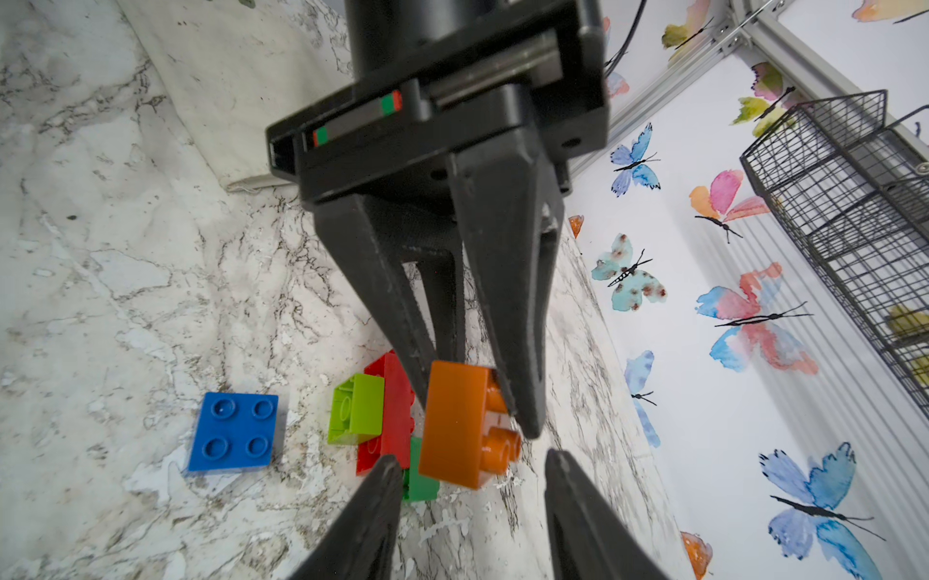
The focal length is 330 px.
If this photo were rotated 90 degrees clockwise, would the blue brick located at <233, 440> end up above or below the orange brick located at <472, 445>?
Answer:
Above.
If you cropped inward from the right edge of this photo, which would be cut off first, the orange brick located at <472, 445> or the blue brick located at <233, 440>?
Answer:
The orange brick.
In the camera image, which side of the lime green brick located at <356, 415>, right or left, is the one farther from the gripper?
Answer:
Left.
